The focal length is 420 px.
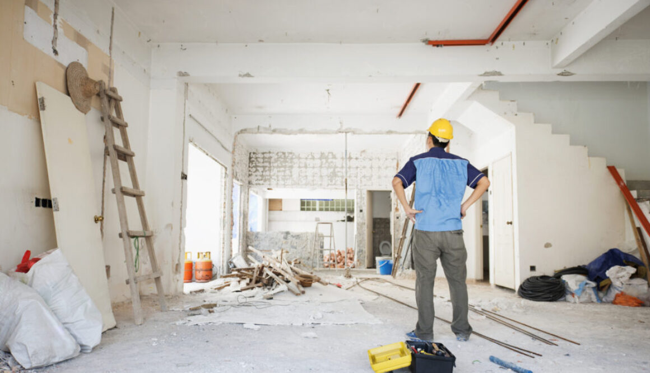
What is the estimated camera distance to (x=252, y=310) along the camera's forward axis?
4348 mm

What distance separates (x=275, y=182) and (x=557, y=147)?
24.0 feet

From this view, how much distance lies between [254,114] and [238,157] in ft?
6.05

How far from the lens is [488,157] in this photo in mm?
7328

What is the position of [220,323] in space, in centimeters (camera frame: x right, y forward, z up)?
(-92, 366, -121)

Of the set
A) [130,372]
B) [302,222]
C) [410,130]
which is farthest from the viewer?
[302,222]

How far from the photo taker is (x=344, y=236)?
1814cm

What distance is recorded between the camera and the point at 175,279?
5277mm

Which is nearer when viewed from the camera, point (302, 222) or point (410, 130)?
point (410, 130)

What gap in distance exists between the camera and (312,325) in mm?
3676

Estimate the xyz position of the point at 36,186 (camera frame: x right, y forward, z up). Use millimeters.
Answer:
(-2256, 3242, 0)

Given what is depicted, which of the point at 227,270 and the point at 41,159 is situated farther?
the point at 227,270

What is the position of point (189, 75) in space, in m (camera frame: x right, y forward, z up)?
(-1.77, 5.40, 1.44)

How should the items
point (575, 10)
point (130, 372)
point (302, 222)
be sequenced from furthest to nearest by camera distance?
point (302, 222) → point (575, 10) → point (130, 372)

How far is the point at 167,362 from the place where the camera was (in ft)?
8.26

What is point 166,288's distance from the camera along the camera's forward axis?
203 inches

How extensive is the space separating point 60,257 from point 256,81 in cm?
340

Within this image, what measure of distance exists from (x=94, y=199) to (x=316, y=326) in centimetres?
226

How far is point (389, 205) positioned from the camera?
16688 millimetres

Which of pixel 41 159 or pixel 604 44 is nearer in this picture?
pixel 41 159

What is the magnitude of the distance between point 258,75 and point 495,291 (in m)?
4.78

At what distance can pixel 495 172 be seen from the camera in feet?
23.1

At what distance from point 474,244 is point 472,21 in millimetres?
4263
